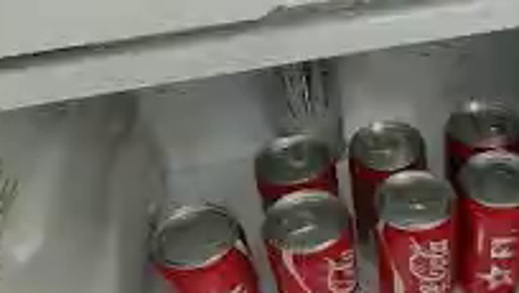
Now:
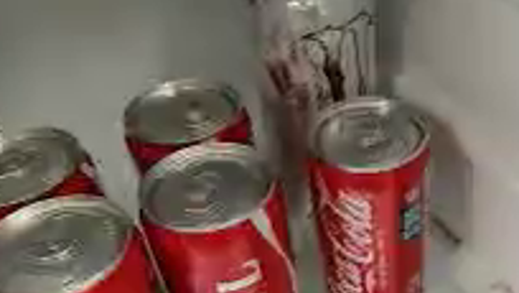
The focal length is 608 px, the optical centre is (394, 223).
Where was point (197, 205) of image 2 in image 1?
[491, 190]
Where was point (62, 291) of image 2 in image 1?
[423, 226]
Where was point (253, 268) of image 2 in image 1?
[514, 233]
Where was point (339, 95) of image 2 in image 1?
out of view
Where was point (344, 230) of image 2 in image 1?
out of view
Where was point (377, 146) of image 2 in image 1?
out of view
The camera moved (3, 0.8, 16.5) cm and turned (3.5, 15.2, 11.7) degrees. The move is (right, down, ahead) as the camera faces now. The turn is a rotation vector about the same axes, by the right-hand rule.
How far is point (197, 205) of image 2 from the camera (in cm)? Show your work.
Match in image 1: (491, 190)
Lens distortion: small
Corrected for the turn = (491, 190) rotated by (-3.5, -15.2, -11.7) degrees = (325, 225)
Shift in x = 325 − 197 = 128 px
Pixels from centre = 325 − 394 = -69 px
Depth = (focal length × move right − pixels from centre × move ahead) / shift = (608 × 3 − (-69) × 16.5) / 128 = (1824 − (-1138.5)) / 128 = 2962.5 / 128 = 23.1 cm
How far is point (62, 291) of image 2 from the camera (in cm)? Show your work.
Match in image 1: (423, 226)
Lens distortion: small
Corrected for the turn = (423, 226) rotated by (-3.5, -15.2, -11.7) degrees = (264, 274)
Shift in x = 264 − 62 = 202 px
Pixels from centre = 264 − 394 = -130 px
Depth = (focal length × move right − pixels from centre × move ahead) / shift = (608 × 3 − (-130) × 16.5) / 202 = (1824 − (-2145)) / 202 = 3969 / 202 = 19.6 cm
